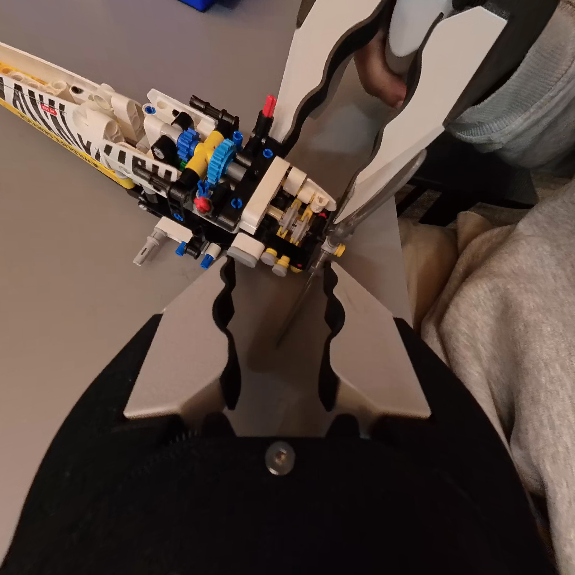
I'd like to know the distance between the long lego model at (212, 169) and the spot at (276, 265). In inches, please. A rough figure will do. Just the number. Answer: 2
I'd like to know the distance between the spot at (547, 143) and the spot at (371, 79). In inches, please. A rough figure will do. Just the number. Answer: 8
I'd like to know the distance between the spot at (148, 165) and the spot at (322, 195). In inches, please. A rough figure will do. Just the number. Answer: 3
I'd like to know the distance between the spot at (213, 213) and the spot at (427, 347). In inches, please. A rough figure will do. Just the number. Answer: 4
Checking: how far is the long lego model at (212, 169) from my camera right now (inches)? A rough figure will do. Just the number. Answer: 4
